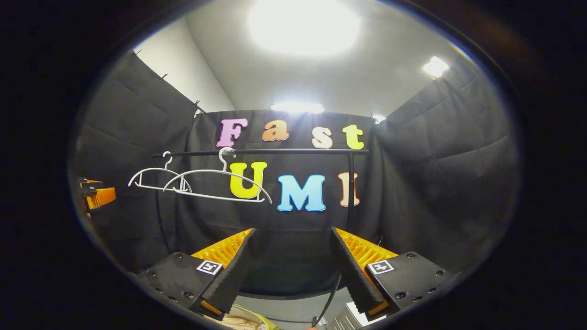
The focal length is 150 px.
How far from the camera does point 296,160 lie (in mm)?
1114

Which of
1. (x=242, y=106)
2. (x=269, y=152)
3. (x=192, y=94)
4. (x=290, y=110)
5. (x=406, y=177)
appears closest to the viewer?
(x=269, y=152)

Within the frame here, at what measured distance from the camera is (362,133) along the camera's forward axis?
118.6 centimetres

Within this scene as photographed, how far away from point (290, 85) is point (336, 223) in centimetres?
269.7

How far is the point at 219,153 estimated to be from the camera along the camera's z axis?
1.431ft

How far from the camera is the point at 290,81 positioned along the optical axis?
227.5cm

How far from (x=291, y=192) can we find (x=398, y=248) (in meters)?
0.87

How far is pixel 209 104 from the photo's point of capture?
2.23 m

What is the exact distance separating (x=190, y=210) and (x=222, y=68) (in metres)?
2.65

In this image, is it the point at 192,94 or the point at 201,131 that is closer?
the point at 201,131

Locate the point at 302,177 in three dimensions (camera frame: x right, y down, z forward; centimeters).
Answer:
(5.8, 7.4, 107.0)

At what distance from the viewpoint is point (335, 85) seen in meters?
2.27

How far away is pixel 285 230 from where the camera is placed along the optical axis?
957 millimetres

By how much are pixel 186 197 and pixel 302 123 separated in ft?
3.95

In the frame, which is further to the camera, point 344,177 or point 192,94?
point 192,94

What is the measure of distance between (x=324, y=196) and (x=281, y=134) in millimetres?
663

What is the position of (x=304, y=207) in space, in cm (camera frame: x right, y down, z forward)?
(7.2, 31.2, 100.9)

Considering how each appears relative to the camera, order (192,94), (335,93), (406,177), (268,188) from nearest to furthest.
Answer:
(406,177)
(268,188)
(192,94)
(335,93)

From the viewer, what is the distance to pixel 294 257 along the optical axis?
89.8cm

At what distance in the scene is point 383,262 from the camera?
63 millimetres

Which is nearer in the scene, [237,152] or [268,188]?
[237,152]

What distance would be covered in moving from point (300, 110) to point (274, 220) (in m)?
1.10

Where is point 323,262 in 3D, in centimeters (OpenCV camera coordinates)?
(22.2, 80.6, 88.2)
